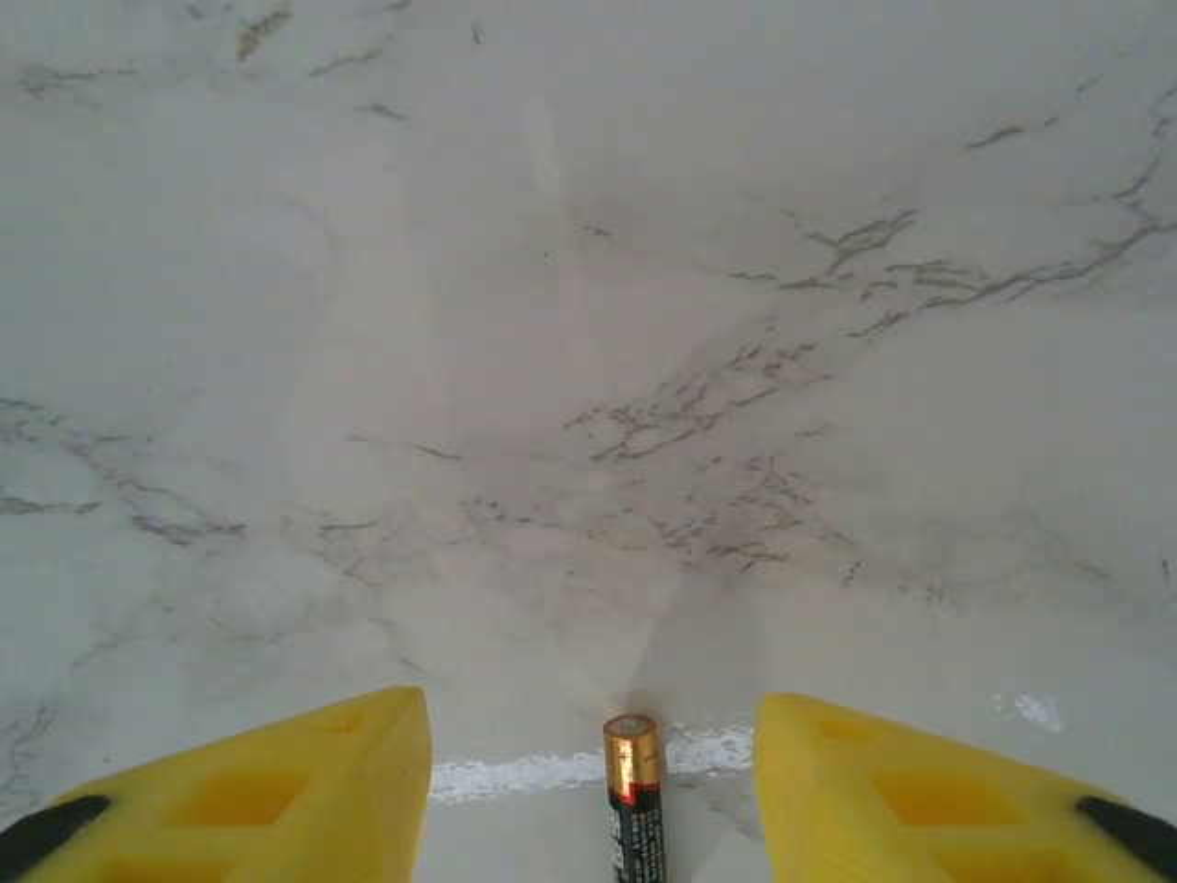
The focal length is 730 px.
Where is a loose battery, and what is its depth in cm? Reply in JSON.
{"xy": [635, 810], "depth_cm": 13.7}
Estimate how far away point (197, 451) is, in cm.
16.1
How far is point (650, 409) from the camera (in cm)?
13.8
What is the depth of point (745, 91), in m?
0.131
